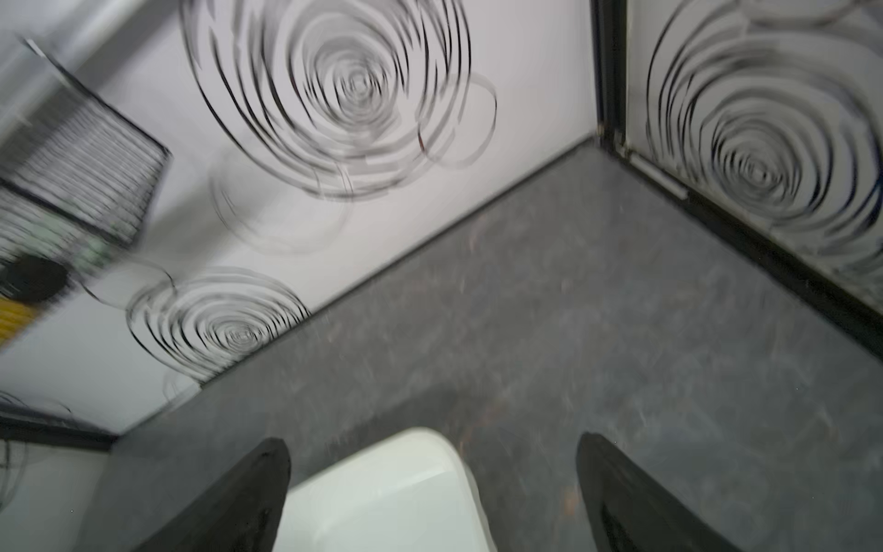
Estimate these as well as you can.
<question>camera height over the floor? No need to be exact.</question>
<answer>35cm.</answer>
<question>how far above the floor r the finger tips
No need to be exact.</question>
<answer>26cm.</answer>
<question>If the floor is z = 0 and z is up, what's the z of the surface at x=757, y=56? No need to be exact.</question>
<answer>12cm.</answer>
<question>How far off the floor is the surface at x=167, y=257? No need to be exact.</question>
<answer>21cm.</answer>
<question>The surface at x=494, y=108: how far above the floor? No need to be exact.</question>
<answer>11cm.</answer>
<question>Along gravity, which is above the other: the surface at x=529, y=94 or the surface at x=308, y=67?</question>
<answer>The surface at x=308, y=67.</answer>
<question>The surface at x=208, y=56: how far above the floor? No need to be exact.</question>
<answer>34cm.</answer>
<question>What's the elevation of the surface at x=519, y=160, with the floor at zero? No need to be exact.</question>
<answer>2cm.</answer>
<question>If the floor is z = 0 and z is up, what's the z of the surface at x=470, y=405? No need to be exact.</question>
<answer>0cm.</answer>
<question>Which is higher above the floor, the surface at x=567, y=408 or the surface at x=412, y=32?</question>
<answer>The surface at x=412, y=32.</answer>
